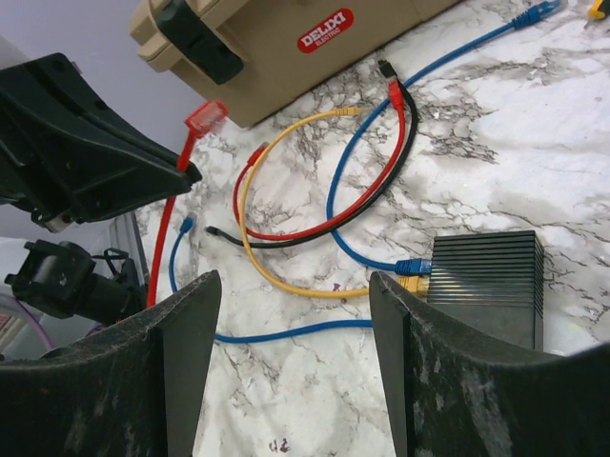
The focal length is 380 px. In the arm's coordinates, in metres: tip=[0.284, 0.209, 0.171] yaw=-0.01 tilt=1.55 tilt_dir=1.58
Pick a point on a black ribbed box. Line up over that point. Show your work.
Black ribbed box: at (486, 278)
Spot straight below the gripper: (436, 378)
Offset right in the picture: about 0.055 m
Offset up in the picture: about 0.045 m
Picture right, in the arm's axes = (cos(yaw), sin(yaw)) = (cos(-0.01), sin(-0.01)) = (1.000, -0.010)
Picture up, in the arm's axes = (-sin(yaw), cos(yaw)) = (0.010, 1.000)
Move = offset right * picture right + offset up * picture up = 0.055 * (1.000, -0.010) + 0.045 * (0.010, 1.000) = (0.055, 0.044) m
Target = tip + move = (0.284, 0.209) + (0.055, 0.044) = (0.339, 0.253) m
Length of the move = sqrt(0.055^2 + 0.044^2) = 0.070 m
Already lined up (within 0.02 m)? 0.070 >= 0.02, so no
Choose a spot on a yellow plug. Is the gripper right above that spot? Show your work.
Yellow plug: at (417, 285)
Spot straight below the gripper: (436, 378)
Offset right in the picture: about 0.007 m (measured parallel to the ground, though from here the point appears left of the landing spot)
Offset up in the picture: about 0.061 m
Picture right, in the arm's axes = (cos(yaw), sin(yaw)) = (cos(-0.01), sin(-0.01)) = (1.000, -0.010)
Picture up, in the arm's axes = (-sin(yaw), cos(yaw)) = (0.010, 1.000)
Move = offset right * picture right + offset up * picture up = 0.007 * (1.000, -0.010) + 0.061 * (0.010, 1.000) = (0.008, 0.061) m
Target = tip + move = (0.284, 0.209) + (0.008, 0.061) = (0.292, 0.270) m
Length of the move = sqrt(0.008^2 + 0.061^2) = 0.062 m
Lined up (within 0.02 m)? 0.062 >= 0.02, so no
